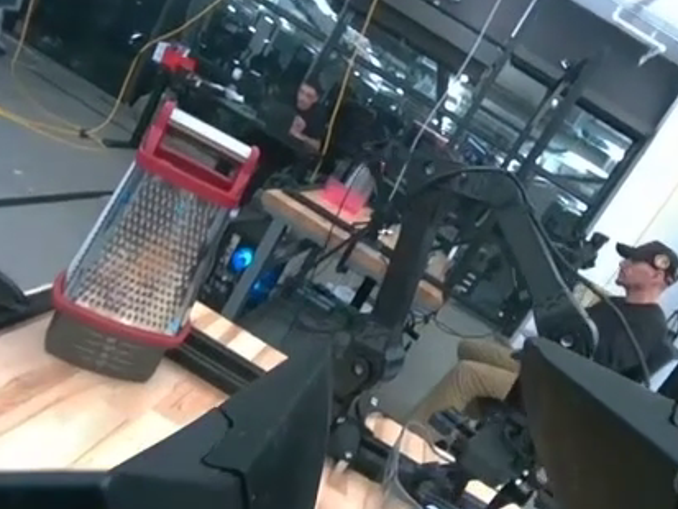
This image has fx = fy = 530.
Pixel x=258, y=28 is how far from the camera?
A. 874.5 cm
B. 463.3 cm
B

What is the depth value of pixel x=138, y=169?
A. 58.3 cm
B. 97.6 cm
A

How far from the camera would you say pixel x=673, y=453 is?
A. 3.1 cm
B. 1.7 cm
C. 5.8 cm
C

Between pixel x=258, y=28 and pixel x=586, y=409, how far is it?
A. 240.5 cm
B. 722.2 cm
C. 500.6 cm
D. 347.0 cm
C

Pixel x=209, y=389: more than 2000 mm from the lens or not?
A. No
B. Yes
A

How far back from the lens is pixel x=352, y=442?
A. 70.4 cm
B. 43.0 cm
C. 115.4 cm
A

